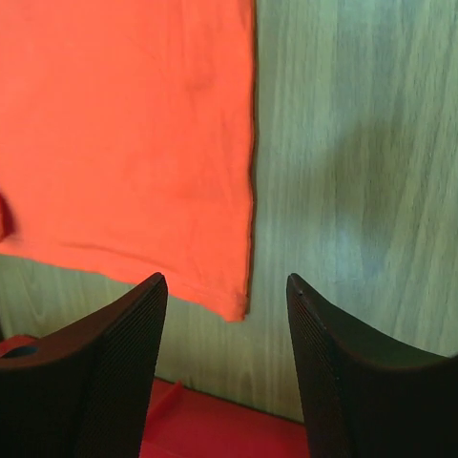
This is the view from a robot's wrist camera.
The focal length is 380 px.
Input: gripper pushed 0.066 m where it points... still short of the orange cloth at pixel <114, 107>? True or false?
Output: True.
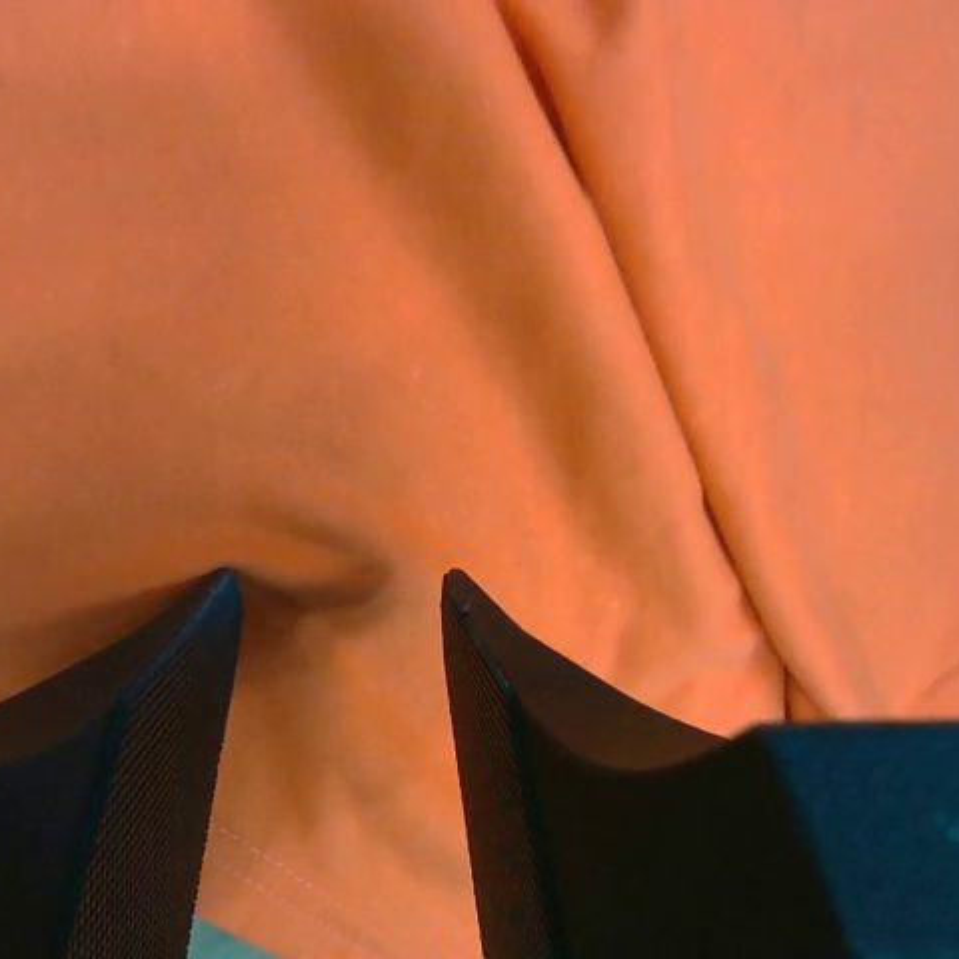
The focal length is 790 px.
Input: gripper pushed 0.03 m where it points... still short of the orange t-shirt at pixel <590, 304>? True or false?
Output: True.
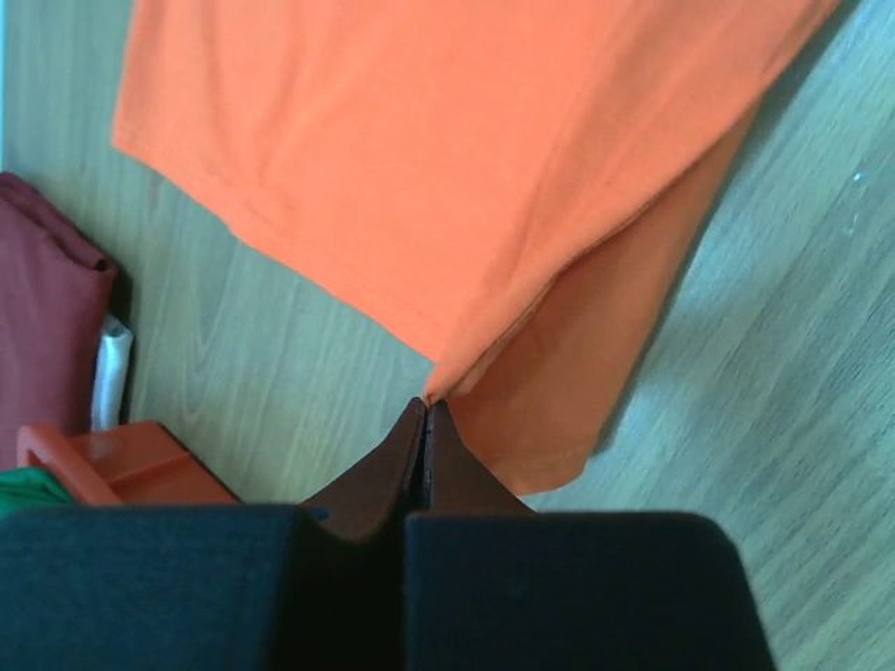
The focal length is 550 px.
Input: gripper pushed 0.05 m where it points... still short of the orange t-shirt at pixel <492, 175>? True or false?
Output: True.
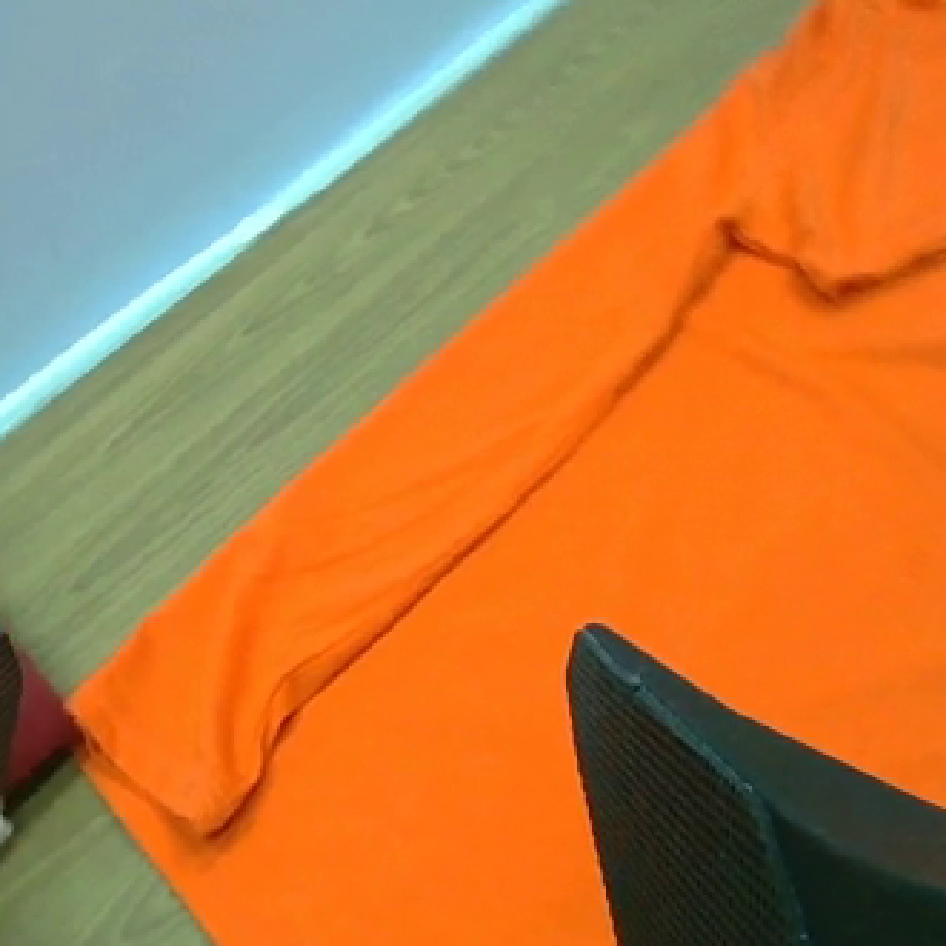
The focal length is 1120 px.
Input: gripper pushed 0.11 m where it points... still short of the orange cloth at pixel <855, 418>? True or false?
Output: True.
